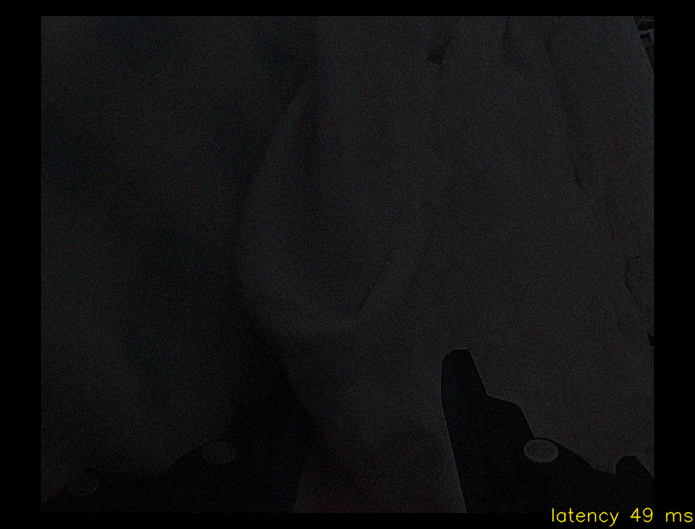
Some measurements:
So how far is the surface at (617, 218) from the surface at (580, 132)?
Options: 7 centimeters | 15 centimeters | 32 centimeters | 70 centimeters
15 centimeters

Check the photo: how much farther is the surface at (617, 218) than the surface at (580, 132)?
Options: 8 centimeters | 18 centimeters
8 centimeters

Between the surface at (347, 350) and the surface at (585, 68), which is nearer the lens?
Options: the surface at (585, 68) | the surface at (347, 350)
the surface at (347, 350)

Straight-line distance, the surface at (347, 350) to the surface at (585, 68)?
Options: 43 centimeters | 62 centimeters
62 centimeters

